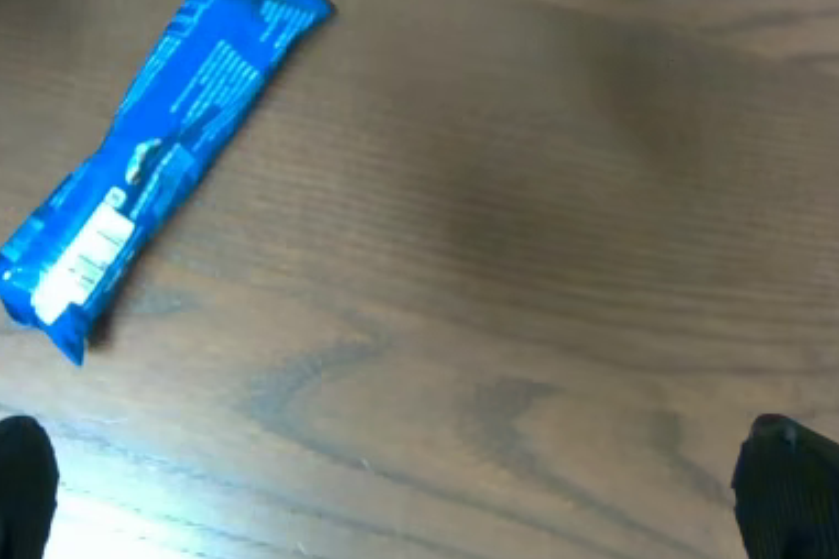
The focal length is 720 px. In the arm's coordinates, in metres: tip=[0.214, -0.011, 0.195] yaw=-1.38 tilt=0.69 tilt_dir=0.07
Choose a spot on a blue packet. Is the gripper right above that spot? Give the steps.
Blue packet: pixel (243, 18)
Going straight down, the gripper lands at: (338, 424)
Error right in the image ≈ -0.043 m
Error up in the image ≈ 0.157 m
Image right, in the arm's axes = (cos(yaw), sin(yaw)) = (cos(-1.38), sin(-1.38)) = (0.190, -0.982)
Image up, in the arm's axes = (-sin(yaw), cos(yaw)) = (0.982, 0.190)
Move = error right · image right + error up · image up = -0.043 · (0.190, -0.982) + 0.157 · (0.982, 0.190) = (0.146, 0.072) m
Target = tip + move = (0.214, -0.011) + (0.146, 0.072) = (0.360, 0.061) m
Length of the move = √(0.146² + 0.072²) = 0.163 m
Lined up (within 0.02 m)? 0.163 ≥ 0.02, so no
